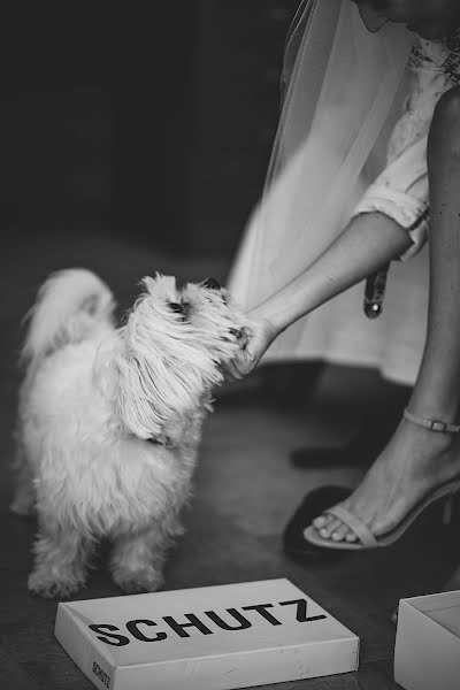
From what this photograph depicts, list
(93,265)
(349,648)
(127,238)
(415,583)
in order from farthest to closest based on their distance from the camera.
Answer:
(127,238) → (93,265) → (415,583) → (349,648)

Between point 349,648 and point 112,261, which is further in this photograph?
point 112,261

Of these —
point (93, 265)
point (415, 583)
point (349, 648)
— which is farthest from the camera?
point (93, 265)

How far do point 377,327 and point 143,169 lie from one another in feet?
11.9

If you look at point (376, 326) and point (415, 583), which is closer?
point (415, 583)

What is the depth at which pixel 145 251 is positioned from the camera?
508 centimetres

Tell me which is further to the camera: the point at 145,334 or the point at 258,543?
the point at 258,543

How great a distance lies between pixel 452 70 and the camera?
164 centimetres

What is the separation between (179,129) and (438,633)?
4.17 meters

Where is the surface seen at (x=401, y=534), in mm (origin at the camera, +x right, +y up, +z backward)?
(285, -313, -1631)

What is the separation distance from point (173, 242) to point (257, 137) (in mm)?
700

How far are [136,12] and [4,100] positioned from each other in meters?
1.08

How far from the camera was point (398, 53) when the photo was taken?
66.6 inches

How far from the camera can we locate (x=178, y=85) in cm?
499

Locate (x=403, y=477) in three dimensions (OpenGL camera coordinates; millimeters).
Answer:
(279, -214, -1587)

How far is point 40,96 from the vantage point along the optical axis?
236 inches

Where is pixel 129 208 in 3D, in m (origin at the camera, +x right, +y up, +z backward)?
(-0.58, 0.79, -5.69)

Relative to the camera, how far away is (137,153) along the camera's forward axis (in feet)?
18.4

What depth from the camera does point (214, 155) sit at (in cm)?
497

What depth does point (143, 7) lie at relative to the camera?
530 cm

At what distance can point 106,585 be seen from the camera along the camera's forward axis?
153 centimetres

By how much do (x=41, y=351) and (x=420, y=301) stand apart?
2.50 feet

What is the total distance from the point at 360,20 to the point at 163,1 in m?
3.64
